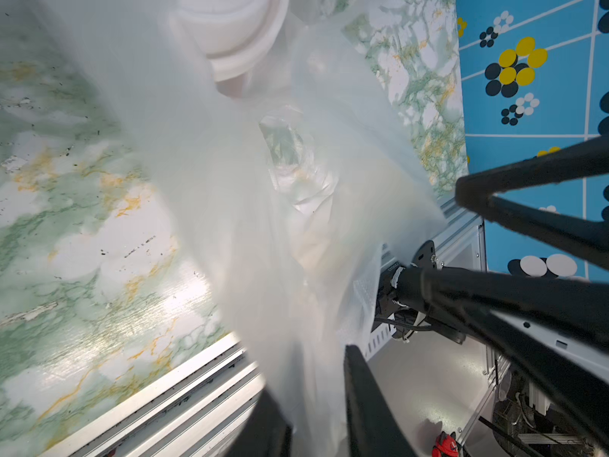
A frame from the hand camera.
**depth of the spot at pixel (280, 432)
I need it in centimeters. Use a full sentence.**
The spot at pixel (280, 432) appears at a camera distance of 6.4 cm.

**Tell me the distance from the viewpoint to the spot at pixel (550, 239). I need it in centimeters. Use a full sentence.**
The camera sees the spot at pixel (550, 239) at a depth of 11.6 cm.

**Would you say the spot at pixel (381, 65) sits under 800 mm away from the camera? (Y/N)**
Y

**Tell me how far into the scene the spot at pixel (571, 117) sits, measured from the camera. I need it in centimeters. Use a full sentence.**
Looking through the camera, the spot at pixel (571, 117) is about 41.8 cm away.

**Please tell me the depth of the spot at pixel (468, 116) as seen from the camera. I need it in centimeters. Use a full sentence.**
Looking through the camera, the spot at pixel (468, 116) is about 54.5 cm away.

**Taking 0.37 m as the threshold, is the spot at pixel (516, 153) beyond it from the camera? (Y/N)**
Y

